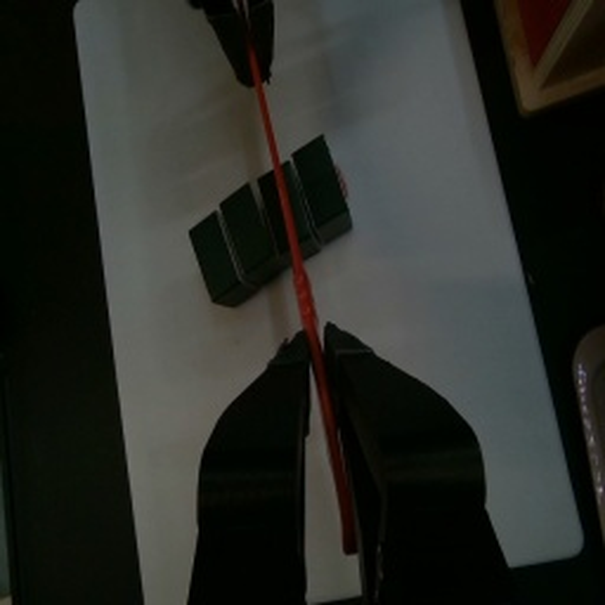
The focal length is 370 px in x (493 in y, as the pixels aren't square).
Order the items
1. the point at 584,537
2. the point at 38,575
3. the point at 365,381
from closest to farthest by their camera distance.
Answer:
the point at 365,381 → the point at 584,537 → the point at 38,575

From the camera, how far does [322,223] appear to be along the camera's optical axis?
202 millimetres

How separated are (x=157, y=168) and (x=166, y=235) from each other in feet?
0.126

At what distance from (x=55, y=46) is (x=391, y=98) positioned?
0.893ft

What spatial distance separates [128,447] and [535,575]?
25.8 centimetres

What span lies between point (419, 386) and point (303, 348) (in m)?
0.039

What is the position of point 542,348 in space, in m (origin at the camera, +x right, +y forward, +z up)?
(0.136, 0.209, -0.019)

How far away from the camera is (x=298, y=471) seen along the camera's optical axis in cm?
7.1

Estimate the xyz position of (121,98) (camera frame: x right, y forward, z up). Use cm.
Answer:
(-14.0, 28.0, 11.7)

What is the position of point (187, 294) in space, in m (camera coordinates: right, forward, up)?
(-0.080, 0.254, 0.005)

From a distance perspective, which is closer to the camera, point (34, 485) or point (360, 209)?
point (360, 209)

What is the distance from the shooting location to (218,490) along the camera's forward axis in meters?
0.070

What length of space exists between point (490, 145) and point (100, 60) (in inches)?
11.41

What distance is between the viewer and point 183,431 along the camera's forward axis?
9.73 inches

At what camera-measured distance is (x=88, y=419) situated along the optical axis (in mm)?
266

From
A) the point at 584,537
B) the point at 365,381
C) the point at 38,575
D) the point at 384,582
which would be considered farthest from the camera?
the point at 38,575

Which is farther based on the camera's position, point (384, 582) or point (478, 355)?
point (478, 355)

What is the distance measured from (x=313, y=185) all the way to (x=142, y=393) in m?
0.160

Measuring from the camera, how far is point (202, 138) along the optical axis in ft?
0.859

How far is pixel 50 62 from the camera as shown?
0.298 m

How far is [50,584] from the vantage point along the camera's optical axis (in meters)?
0.264

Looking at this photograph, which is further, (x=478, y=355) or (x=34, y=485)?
(x=34, y=485)

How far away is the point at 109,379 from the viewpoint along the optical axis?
0.866ft
